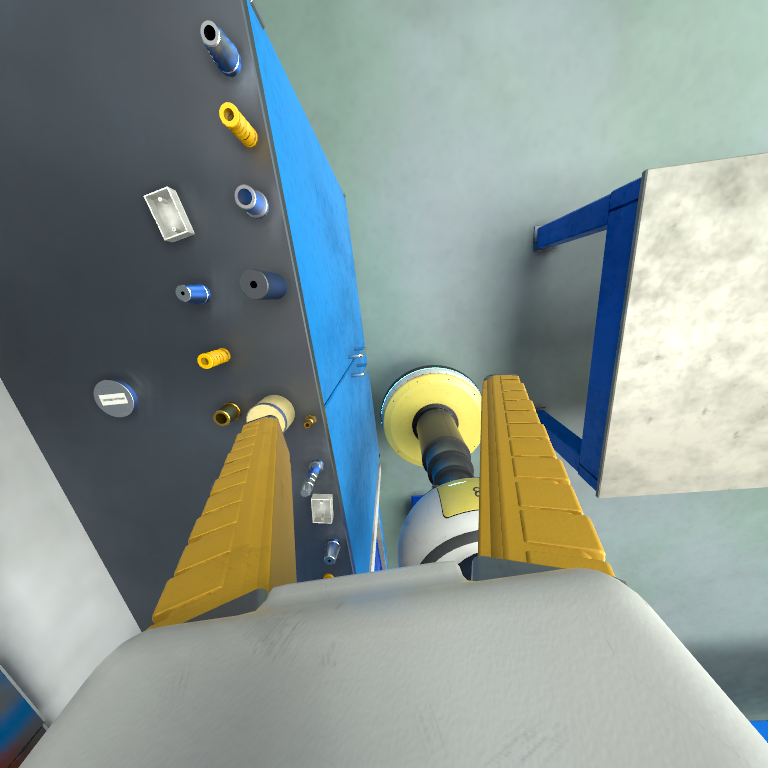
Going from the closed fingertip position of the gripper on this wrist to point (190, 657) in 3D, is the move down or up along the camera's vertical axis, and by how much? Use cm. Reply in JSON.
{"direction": "down", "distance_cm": 2.0}

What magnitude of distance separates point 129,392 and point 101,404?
6.4 centimetres

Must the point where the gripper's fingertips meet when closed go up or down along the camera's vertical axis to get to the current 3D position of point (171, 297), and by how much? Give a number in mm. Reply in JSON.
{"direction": "up", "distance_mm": 162}

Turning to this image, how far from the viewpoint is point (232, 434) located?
0.522 m

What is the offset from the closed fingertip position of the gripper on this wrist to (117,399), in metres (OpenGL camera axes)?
(-0.485, -0.009, -0.330)

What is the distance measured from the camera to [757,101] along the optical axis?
3.349ft

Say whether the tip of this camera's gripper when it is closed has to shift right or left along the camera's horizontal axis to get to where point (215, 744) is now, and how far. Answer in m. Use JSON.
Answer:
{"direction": "left", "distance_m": 0.018}

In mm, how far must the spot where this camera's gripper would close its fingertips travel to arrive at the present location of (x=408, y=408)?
993

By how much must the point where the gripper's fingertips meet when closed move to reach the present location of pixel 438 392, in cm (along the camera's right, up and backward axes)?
(22.6, -1.6, -95.8)

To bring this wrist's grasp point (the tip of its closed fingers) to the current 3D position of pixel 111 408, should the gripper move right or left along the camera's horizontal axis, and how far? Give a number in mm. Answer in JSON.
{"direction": "left", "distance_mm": 502}

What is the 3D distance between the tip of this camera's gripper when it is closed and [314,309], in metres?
0.422

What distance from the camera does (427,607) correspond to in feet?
0.131

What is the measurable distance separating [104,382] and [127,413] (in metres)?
0.065

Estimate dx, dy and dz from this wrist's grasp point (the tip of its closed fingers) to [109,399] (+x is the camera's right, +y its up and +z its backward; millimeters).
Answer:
(-500, -9, -331)

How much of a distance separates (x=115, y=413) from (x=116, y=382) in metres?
0.064

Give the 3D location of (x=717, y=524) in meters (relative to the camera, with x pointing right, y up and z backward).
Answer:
(1.957, -0.825, -1.601)

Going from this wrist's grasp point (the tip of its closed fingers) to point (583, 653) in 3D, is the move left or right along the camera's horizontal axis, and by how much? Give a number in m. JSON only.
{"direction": "right", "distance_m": 0.025}

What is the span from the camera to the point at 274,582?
66 mm

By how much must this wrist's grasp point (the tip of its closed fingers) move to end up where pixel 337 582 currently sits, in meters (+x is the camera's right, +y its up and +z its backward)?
(-0.008, -0.018, 0.116)

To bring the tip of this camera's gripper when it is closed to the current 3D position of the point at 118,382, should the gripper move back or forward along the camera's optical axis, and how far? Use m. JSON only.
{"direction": "forward", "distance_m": 0.321}
